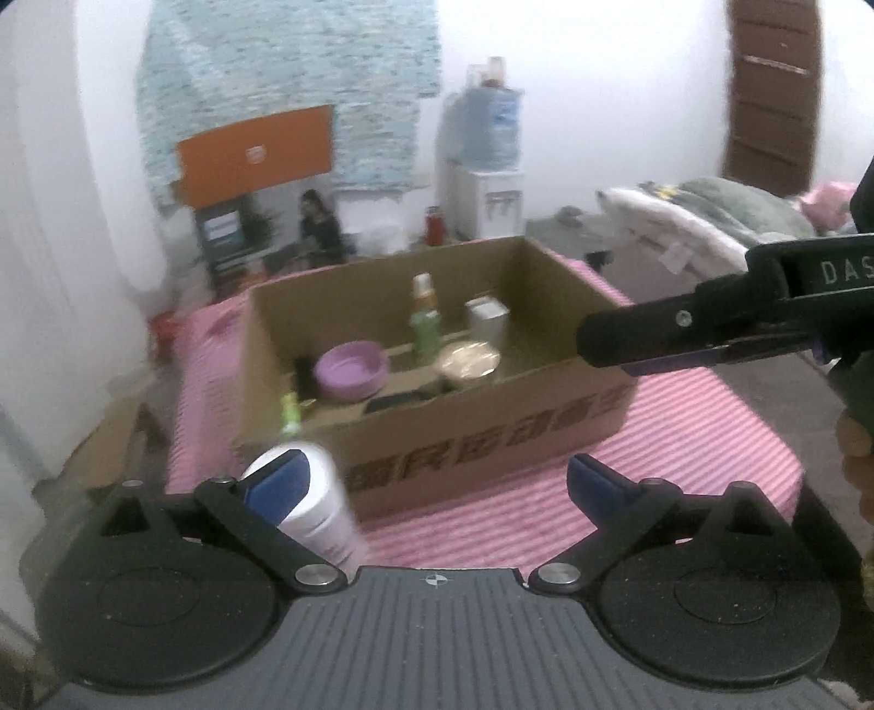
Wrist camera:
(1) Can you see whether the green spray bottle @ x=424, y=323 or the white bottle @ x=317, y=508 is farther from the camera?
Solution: The green spray bottle is the farther one.
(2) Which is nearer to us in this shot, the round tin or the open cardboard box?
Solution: The open cardboard box is in front.
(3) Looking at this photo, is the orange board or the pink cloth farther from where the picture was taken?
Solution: The orange board, by depth.
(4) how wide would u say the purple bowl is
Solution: Close to 2.9 in.
